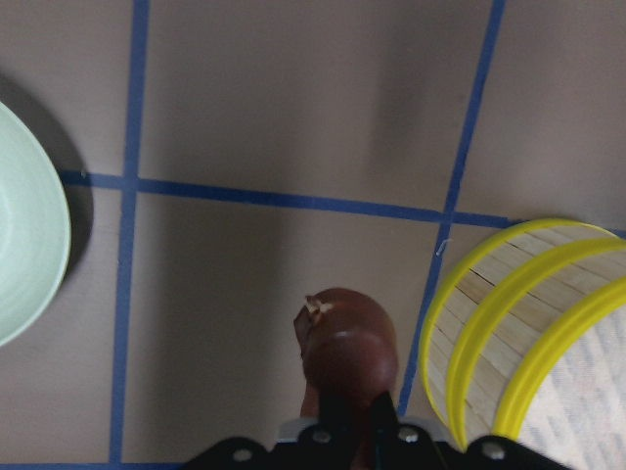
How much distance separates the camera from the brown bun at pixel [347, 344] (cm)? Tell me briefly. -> Approximately 13.1 cm.
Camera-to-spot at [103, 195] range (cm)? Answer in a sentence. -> The camera is 31.3 cm from the spot at [103, 195].
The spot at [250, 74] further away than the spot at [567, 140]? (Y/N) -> N
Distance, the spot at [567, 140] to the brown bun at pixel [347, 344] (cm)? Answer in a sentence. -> It comes to 32.5 cm.
